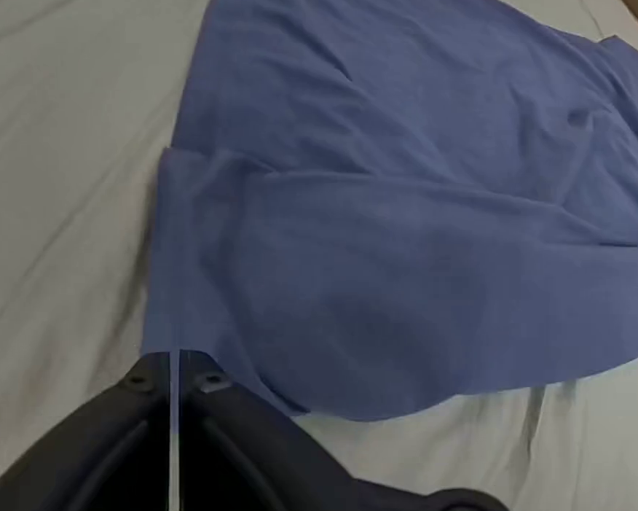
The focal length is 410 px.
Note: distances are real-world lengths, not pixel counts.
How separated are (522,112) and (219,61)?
240 millimetres

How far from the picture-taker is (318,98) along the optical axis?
0.23 metres

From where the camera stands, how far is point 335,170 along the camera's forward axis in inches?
8.32

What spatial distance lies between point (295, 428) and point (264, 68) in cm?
21.1

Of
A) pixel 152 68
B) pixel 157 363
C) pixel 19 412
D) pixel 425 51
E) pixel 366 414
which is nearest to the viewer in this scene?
pixel 157 363

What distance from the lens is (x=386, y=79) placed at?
26.3 cm

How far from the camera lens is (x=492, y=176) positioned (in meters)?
0.26

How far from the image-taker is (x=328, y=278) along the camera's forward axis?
0.19m

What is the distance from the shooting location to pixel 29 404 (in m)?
0.13

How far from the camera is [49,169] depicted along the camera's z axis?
0.17m

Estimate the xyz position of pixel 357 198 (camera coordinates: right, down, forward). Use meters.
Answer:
(0.019, -0.027, 0.203)

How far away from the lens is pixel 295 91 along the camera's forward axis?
0.23 meters

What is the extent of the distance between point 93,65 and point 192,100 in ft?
0.22

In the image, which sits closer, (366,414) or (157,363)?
(157,363)

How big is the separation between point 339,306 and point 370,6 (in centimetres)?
25.2

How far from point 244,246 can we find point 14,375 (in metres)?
0.11

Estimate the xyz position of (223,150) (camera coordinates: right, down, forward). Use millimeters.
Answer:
(-46, -52, 198)

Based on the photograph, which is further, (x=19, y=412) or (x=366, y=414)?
(x=366, y=414)

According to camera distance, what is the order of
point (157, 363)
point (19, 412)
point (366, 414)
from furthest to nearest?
point (366, 414) > point (19, 412) > point (157, 363)

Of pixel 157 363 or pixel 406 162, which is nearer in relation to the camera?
pixel 157 363

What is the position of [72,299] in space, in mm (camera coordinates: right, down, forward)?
(-100, 21, 150)

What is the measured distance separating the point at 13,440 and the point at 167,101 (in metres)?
0.19

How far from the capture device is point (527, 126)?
0.30 metres
